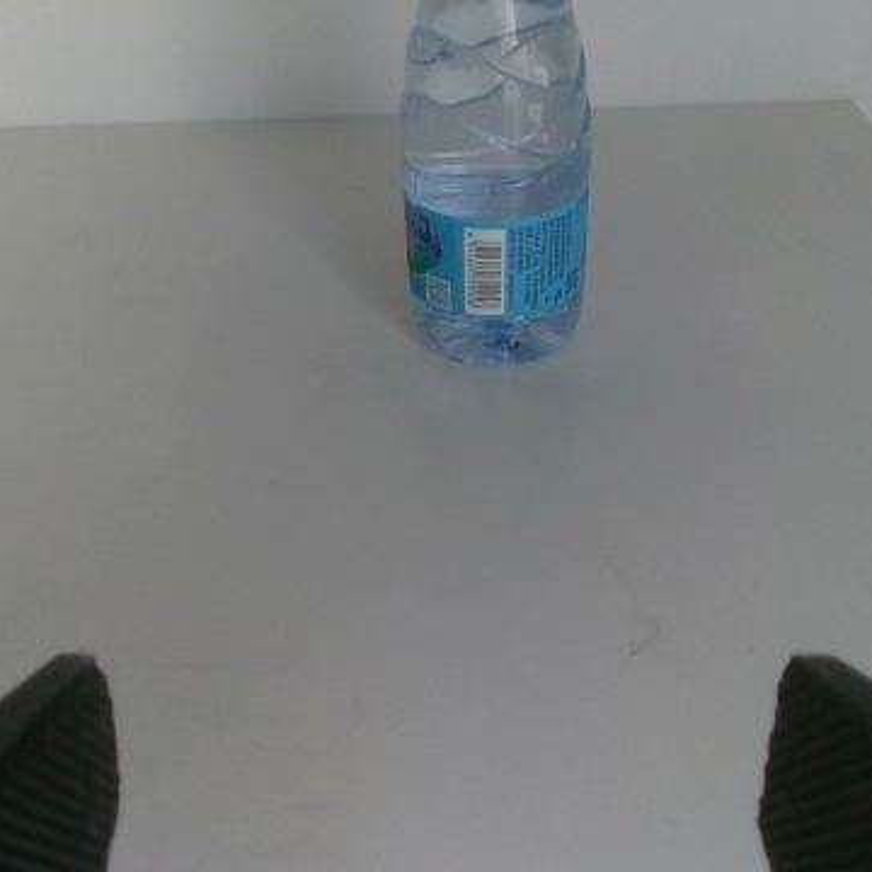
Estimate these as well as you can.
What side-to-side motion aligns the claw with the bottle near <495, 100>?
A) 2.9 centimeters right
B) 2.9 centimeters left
A)
